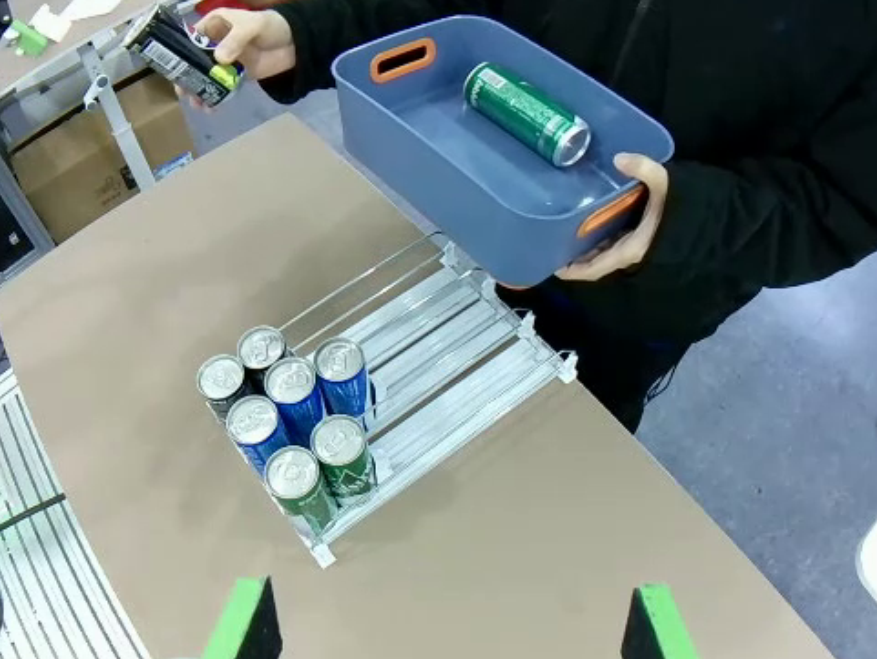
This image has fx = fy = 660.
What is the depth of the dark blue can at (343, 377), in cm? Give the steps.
Actual size: about 4.9 cm
Edges: (319, 384), (367, 372)
Size in pixels = sqrt((367 - 319)^2 + (384 - 372)^2) = 49 px
Depth = focal length * actual size / size in pixels = 660 * 4.9 / 49 = 66.0 cm
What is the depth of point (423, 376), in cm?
79.1
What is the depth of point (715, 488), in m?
1.685
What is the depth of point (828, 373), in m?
1.835
